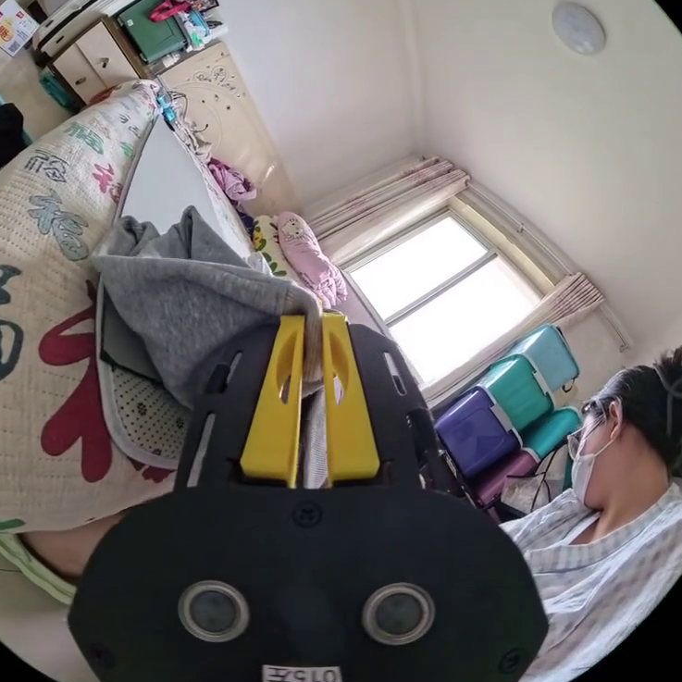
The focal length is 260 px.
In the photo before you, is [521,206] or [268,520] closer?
[268,520]

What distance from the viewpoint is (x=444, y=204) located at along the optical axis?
8.735 feet

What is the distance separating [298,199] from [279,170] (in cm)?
47.5

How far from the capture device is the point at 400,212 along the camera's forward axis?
2457 millimetres

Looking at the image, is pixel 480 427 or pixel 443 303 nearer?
pixel 480 427

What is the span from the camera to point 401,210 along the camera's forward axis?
245.8 cm

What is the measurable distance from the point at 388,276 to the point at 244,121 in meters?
2.02

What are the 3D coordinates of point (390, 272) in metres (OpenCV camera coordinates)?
(0.527, -0.713, 2.663)

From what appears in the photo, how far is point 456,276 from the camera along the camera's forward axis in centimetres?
244.5

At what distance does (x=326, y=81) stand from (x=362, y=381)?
2785 mm

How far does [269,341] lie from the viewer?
10.2cm

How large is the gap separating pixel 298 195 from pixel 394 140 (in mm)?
1407

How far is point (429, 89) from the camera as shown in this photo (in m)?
1.90

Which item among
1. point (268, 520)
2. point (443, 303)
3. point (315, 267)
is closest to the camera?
point (268, 520)

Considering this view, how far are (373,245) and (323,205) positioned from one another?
0.78m

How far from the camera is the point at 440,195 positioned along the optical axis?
2.48 meters

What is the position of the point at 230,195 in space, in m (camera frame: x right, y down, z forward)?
(-0.882, -1.167, 1.762)

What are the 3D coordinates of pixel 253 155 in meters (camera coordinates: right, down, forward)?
(-0.762, -1.643, 1.850)

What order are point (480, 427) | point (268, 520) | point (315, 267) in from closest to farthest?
point (268, 520) < point (480, 427) < point (315, 267)

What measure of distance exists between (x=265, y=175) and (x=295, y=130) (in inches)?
21.24

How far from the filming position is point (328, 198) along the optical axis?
278.5cm

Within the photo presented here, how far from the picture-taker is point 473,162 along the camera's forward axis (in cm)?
228.4

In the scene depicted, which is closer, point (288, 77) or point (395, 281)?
point (288, 77)
